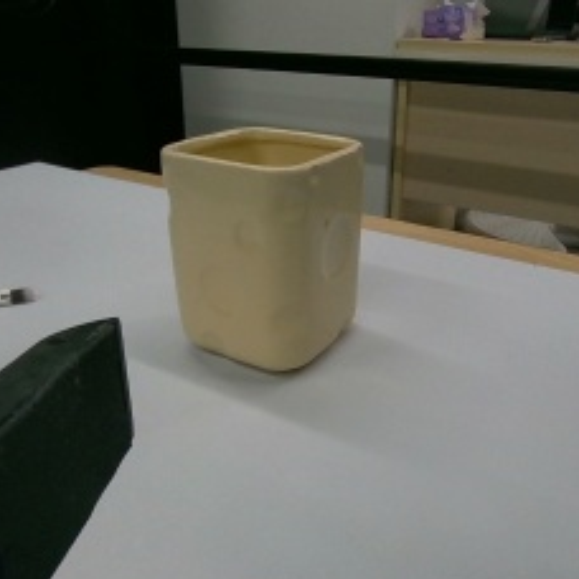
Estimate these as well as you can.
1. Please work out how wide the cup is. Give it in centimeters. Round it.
10
